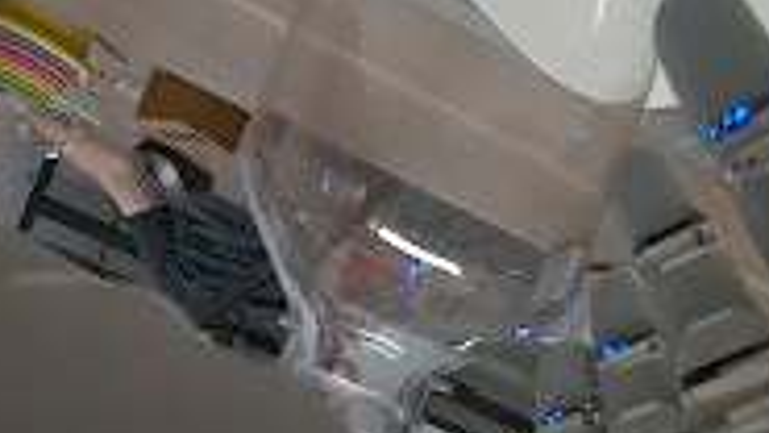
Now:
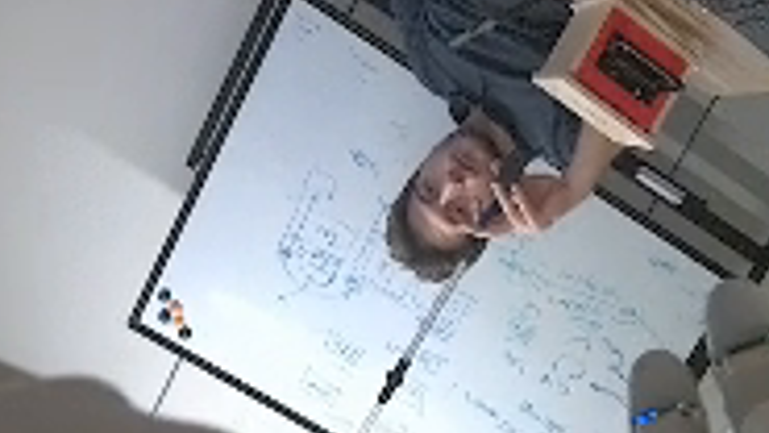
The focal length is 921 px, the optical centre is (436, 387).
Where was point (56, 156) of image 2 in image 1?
out of view
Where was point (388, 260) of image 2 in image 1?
out of view
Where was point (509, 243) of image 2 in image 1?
out of view
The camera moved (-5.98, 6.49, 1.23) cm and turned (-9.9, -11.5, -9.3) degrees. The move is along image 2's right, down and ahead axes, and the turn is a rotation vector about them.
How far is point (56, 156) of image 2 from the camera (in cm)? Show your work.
In image 1: out of view, so can't triangulate
Depth by eye ≈ 221.9 cm
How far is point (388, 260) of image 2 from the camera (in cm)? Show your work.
In image 1: out of view, so can't triangulate
Depth by eye ≈ 207.4 cm
